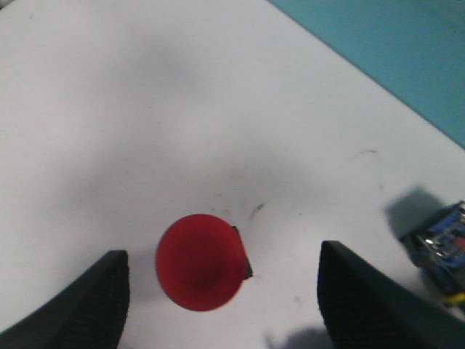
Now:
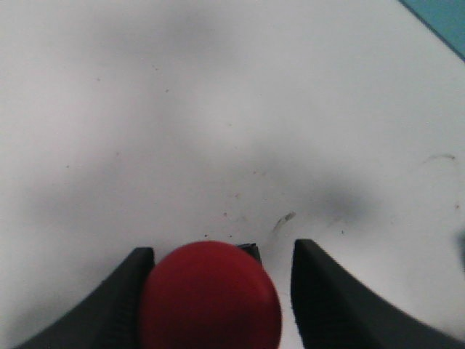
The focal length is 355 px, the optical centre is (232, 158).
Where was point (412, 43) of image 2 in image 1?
[337, 71]
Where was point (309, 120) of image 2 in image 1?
[269, 134]
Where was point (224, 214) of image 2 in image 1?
[211, 209]
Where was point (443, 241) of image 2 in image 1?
[374, 212]
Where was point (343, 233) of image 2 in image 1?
[301, 214]
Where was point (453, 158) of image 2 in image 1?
[375, 152]
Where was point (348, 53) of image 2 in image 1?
[292, 83]
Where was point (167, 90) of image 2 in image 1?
[161, 122]
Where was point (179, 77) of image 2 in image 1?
[169, 111]
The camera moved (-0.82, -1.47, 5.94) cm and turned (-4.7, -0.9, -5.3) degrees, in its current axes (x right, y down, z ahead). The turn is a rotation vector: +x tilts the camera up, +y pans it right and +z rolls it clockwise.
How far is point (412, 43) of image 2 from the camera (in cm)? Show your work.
In image 1: (337, 71)
Lens distortion: small
Corrected for the turn = (337, 71) rotated by (4.7, 0.9, 5.3) degrees = (355, 50)
Disparity in x = 355 − 412 = -57 px
Pixels from centre = 355 − 232 = 123 px
Depth = (focal length × move right − pixels from centre × move ahead) ÷ disparity = (355 × (-0.82) − 123 × 5.94) ÷ (-57) = (-291.1 − 730.62) ÷ (-57) = -1021.72 ÷ (-57) = 17.9 cm
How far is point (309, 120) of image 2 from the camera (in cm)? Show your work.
In image 1: (269, 134)
Lens distortion: small
Corrected for the turn = (269, 134) rotated by (4.7, 0.9, 5.3) degrees = (278, 108)
Disparity in x = 278 − 309 = -31 px
Pixels from centre = 278 − 232 = 46 px
Depth = (focal length × move right − pixels from centre × move ahead) ÷ disparity = (355 × (-0.82) − 46 × 5.94) ÷ (-31) = (-291.1 − 273.24) ÷ (-31) = -564.34 ÷ (-31) = 18.2 cm
